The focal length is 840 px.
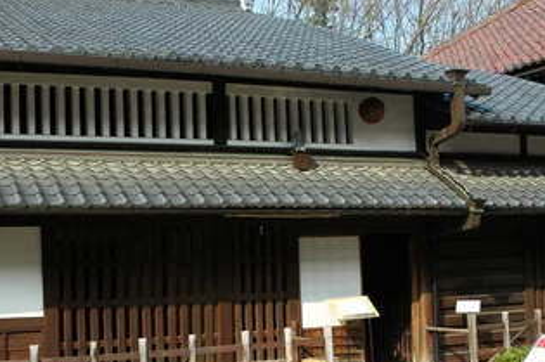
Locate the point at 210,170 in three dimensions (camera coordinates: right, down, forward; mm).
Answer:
(-914, -151, 12351)

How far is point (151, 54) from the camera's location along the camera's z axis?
39.1 feet

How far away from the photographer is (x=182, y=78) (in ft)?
41.3

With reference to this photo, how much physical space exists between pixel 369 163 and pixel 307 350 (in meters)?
3.27

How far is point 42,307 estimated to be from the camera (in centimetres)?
1092

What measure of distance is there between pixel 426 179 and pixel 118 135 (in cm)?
505

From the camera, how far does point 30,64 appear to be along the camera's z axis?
37.0ft

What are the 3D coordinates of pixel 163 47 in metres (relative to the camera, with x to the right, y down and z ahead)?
(-1.68, -2.04, 13.01)

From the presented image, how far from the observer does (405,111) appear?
1448cm

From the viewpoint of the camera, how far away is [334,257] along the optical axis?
13.3 m

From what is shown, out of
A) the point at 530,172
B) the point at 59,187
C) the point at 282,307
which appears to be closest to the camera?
the point at 59,187

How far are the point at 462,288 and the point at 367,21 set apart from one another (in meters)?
24.4

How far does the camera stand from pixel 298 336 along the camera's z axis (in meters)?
12.6

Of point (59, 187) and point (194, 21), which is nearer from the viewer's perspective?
point (59, 187)

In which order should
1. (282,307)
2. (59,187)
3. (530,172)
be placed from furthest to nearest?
(530,172) → (282,307) → (59,187)

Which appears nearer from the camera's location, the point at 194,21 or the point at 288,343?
the point at 288,343

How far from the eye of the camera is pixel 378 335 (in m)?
15.3

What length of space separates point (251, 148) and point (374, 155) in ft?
7.35

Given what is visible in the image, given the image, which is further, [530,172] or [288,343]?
[530,172]

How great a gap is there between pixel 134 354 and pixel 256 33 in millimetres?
7842

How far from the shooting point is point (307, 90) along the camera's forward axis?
13.7 m

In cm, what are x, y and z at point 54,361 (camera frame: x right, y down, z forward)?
(-263, 217, 993)

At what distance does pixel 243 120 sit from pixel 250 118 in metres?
0.16
